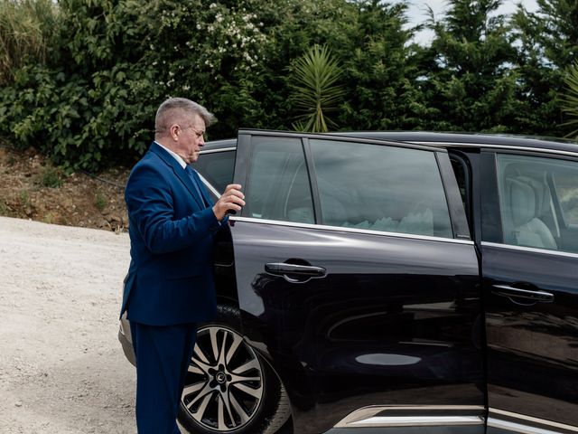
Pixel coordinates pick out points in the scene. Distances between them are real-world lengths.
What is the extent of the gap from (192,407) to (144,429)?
2.37 ft

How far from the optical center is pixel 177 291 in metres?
3.10

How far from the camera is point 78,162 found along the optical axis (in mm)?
15086

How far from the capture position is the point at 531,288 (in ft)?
10.6

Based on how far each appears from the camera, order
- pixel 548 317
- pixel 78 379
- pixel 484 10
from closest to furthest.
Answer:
pixel 548 317 < pixel 78 379 < pixel 484 10

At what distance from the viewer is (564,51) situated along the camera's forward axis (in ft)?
39.1

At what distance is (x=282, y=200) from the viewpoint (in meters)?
3.53

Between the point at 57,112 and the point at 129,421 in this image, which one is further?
the point at 57,112

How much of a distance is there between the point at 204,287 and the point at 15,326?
3.52 m

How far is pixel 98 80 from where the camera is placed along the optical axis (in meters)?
14.6

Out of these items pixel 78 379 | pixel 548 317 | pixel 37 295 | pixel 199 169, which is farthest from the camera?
pixel 37 295

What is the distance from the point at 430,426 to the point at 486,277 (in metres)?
0.72

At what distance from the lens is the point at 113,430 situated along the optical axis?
412cm

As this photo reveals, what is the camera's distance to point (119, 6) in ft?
47.9

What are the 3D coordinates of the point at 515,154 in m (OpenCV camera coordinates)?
(1.11, -0.31, 3.52)

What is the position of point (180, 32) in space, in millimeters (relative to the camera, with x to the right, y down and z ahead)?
(-2117, -3593, 14023)

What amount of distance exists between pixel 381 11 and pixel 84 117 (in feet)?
21.1

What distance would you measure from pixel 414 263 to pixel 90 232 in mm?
9514

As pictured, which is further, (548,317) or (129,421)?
(129,421)

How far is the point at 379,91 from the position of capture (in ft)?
40.5

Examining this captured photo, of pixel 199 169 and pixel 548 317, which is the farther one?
pixel 199 169

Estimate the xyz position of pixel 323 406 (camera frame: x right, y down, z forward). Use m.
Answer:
(0.16, 0.85, 3.24)

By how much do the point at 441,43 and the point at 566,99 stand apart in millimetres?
2313
